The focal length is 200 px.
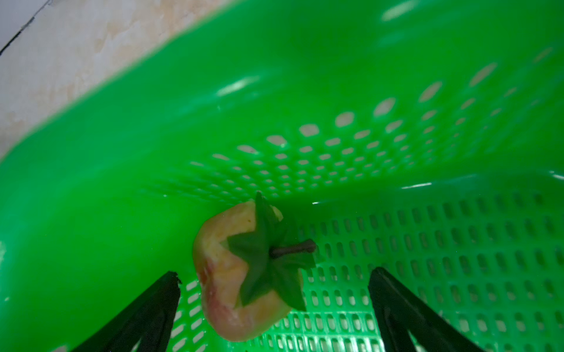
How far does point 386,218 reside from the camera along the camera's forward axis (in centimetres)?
10.4

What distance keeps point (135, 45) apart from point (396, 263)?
257mm

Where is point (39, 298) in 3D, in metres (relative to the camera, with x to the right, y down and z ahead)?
(-0.081, 0.043, 0.068)

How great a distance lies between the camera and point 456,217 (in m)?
0.094

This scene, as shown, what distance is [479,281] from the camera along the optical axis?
90 millimetres

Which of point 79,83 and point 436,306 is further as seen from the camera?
point 79,83

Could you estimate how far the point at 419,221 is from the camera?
99 millimetres

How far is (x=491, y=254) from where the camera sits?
3.51 inches

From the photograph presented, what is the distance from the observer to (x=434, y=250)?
0.317 ft

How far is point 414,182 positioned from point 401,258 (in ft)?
0.122

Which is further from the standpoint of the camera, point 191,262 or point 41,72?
point 41,72

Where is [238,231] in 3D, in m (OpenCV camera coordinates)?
(-0.017, 0.028, 0.092)

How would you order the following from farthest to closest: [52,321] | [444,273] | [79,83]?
[79,83] > [444,273] > [52,321]

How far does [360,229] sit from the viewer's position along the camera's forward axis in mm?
108

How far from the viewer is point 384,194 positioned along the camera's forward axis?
10.5 cm

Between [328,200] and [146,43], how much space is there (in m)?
0.202
